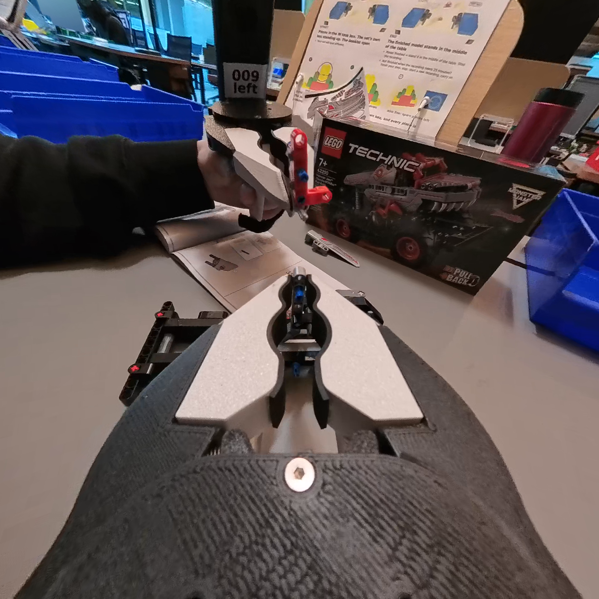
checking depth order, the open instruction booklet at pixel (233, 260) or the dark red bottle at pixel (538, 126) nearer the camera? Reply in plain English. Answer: Comparing the open instruction booklet at pixel (233, 260) with the dark red bottle at pixel (538, 126), the nearer to the camera is the open instruction booklet.
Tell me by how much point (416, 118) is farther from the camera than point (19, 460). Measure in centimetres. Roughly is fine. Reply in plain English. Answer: Subtracting the depth of point (19, 460) from that of point (416, 118) gives 25 centimetres.
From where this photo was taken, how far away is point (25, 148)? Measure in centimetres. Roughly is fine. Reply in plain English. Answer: The estimated depth of point (25, 148) from the camera is 22 centimetres.
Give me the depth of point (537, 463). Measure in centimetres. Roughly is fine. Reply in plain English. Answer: From the lens, point (537, 463) is about 18 centimetres away.
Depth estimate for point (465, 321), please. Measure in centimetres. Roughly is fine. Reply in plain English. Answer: The estimated depth of point (465, 321) from the camera is 28 centimetres.
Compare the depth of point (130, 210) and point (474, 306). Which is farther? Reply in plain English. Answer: Between point (130, 210) and point (474, 306), the one lying at greater depth is point (474, 306).
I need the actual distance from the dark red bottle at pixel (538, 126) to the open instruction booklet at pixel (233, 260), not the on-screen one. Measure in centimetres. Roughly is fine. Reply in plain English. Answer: In the real scene, the dark red bottle at pixel (538, 126) and the open instruction booklet at pixel (233, 260) are separated by 50 centimetres, point to point.
